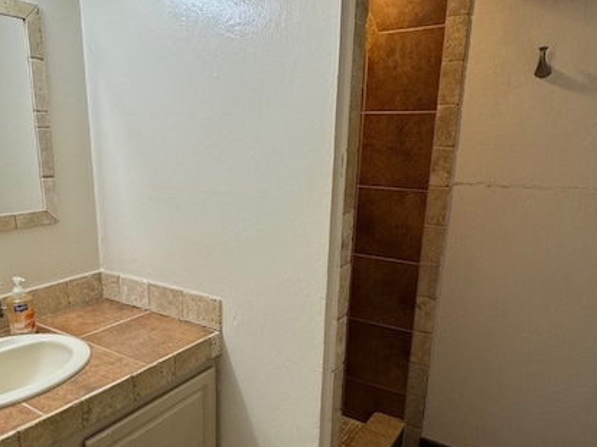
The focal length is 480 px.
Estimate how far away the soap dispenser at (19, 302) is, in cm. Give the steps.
Opposite edges: (17, 276), (23, 334)
Physical size: about 18.9 cm
Size in the image = sqrt((23 - 17)^2 + (334 - 276)^2) = 58 px
Distance from the camera = focal length * physical size / size in the image = 480 * 18.9 / 58 = 156.4 cm
